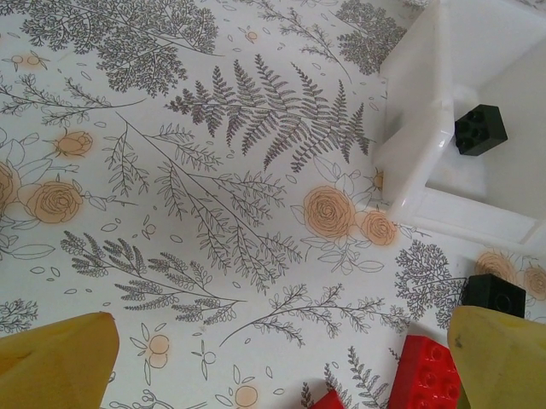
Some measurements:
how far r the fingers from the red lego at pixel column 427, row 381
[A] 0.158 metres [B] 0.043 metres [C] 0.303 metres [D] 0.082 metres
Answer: [A] 0.158 metres
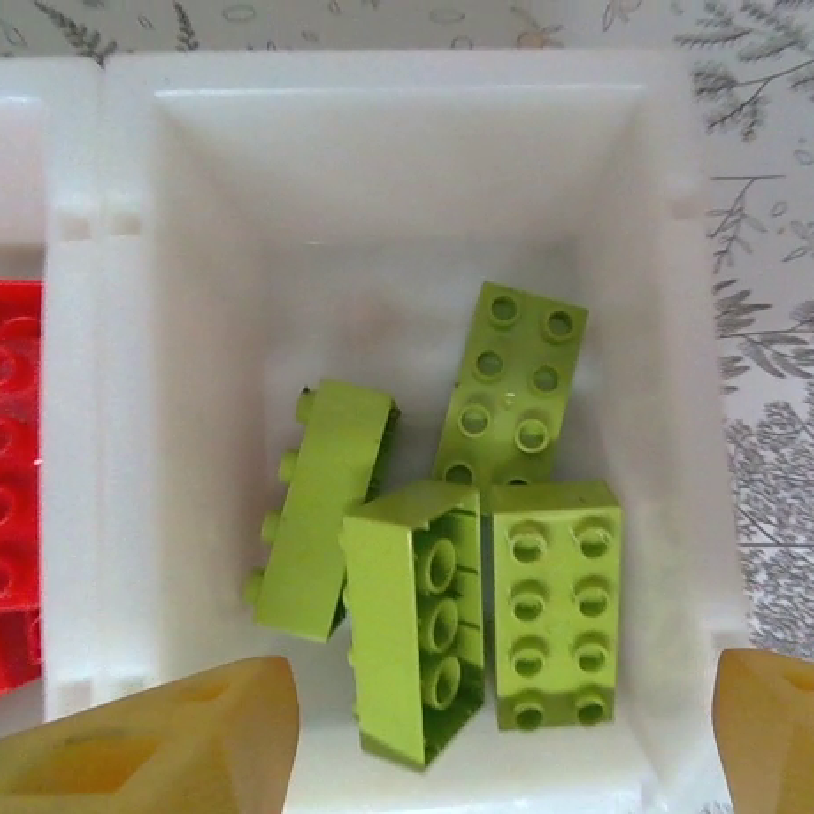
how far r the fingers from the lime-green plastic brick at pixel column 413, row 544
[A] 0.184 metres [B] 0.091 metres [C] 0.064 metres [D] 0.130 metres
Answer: [C] 0.064 metres
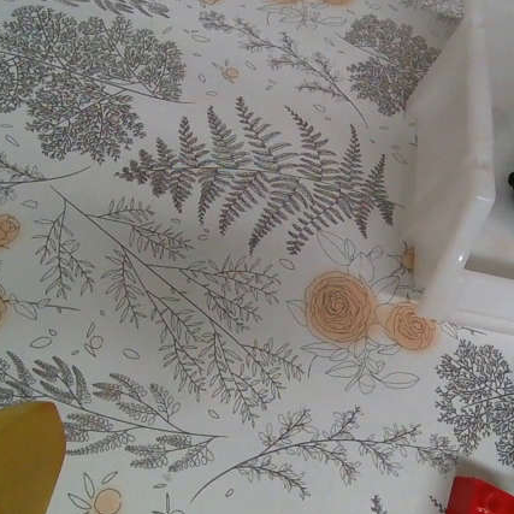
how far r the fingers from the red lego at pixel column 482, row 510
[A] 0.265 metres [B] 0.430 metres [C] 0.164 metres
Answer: [C] 0.164 metres
